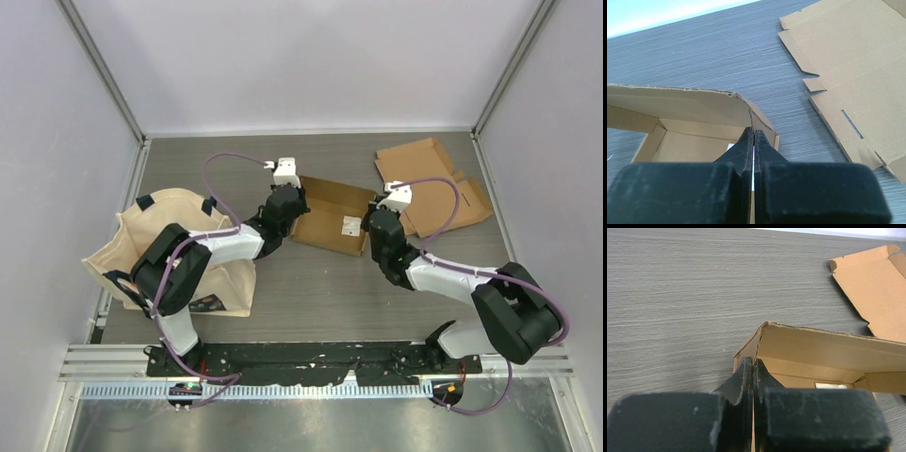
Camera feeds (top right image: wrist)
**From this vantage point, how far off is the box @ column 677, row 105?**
0.180 metres

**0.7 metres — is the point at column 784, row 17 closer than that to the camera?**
yes

